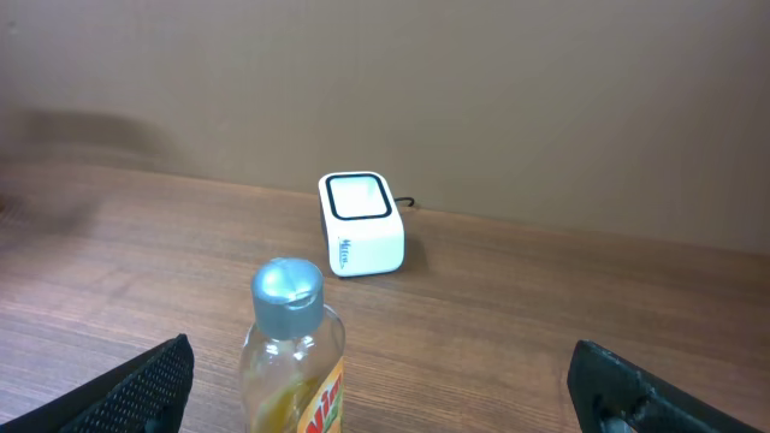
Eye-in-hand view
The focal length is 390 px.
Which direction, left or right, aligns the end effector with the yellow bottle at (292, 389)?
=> left
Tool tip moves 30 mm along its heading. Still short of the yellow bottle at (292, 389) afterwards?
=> Yes
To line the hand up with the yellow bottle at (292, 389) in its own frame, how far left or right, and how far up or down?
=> 40 mm left / 74 mm down
